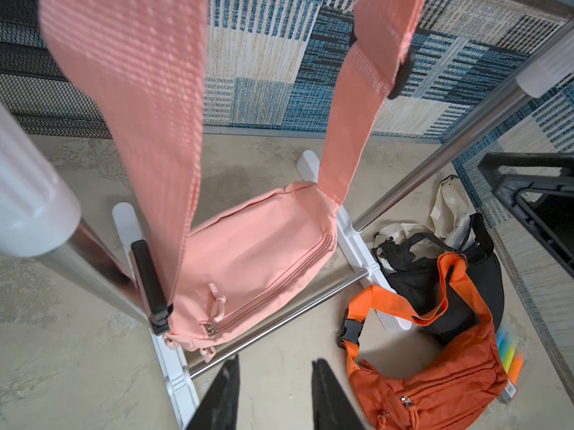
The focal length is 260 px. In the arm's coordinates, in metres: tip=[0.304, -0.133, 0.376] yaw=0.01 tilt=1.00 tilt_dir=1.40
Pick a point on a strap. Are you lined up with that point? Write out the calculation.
Strap: at (351, 127)
Where the gripper would land, going straight down: (215, 381)
Gap right in the image ≈ 0.066 m
Gap up in the image ≈ 0.161 m
Image right, in the arm's axes = (cos(yaw), sin(yaw)) = (cos(0.01), sin(0.01)) = (1.000, 0.010)
Image up, in the arm's axes = (-sin(yaw), cos(yaw)) = (-0.010, 1.000)
Move = gap right × image right + gap up × image up = 0.066 × (1.000, 0.010) + 0.161 × (-0.010, 1.000) = (0.064, 0.162) m
Target = tip + move = (0.304, -0.133) + (0.064, 0.162) = (0.368, 0.029) m
Length of the move = √(0.064² + 0.162²) = 0.174 m
Lined up (within 0.02 m)? 0.174 ≥ 0.02, so no
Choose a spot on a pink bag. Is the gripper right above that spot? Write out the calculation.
Pink bag: at (127, 49)
Where the gripper would land, going straight down: (215, 381)
Gap right in the image ≈ -0.052 m
Gap up in the image ≈ 0.061 m
Image right, in the arm's axes = (cos(yaw), sin(yaw)) = (cos(0.01), sin(0.01)) = (1.000, 0.010)
Image up, in the arm's axes = (-sin(yaw), cos(yaw)) = (-0.010, 1.000)
Move = gap right × image right + gap up × image up = -0.052 × (1.000, 0.010) + 0.061 × (-0.010, 1.000) = (-0.053, 0.060) m
Target = tip + move = (0.304, -0.133) + (-0.053, 0.060) = (0.251, -0.073) m
Length of the move = √((-0.053)² + 0.060²) = 0.080 m
Lined up (within 0.02 m)? 0.080 ≥ 0.02, so no
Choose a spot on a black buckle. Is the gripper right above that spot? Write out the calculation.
Black buckle: at (408, 65)
Where the gripper would land, going straight down: (215, 381)
Gap right in the image ≈ 0.059 m
Gap up in the image ≈ 0.131 m
Image right, in the arm's axes = (cos(yaw), sin(yaw)) = (cos(0.01), sin(0.01)) = (1.000, 0.010)
Image up, in the arm's axes = (-sin(yaw), cos(yaw)) = (-0.010, 1.000)
Move = gap right × image right + gap up × image up = 0.059 × (1.000, 0.010) + 0.131 × (-0.010, 1.000) = (0.058, 0.132) m
Target = tip + move = (0.304, -0.133) + (0.058, 0.132) = (0.362, -0.001) m
Length of the move = √(0.058² + 0.132²) = 0.144 m
Lined up (within 0.02 m)? 0.144 ≥ 0.02, so no
